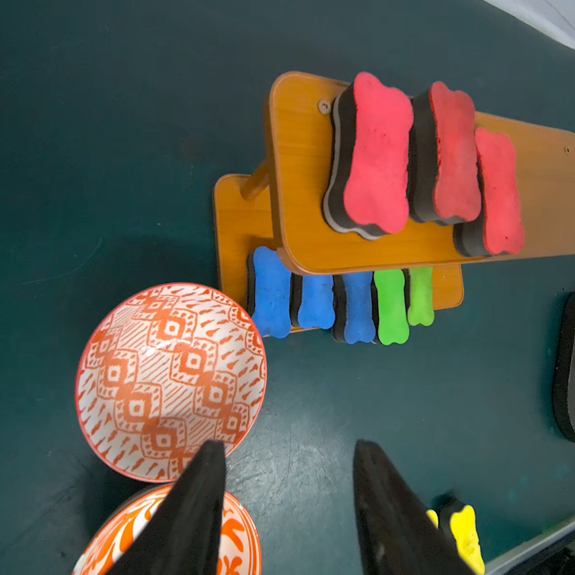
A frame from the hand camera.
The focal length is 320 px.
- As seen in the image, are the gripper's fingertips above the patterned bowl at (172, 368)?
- No.
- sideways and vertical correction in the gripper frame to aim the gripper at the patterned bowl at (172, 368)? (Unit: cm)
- 9.0 cm left, 7.9 cm down.
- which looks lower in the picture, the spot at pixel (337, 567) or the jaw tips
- The spot at pixel (337, 567).
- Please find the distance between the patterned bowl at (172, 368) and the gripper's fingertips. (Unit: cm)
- 17.5 cm.
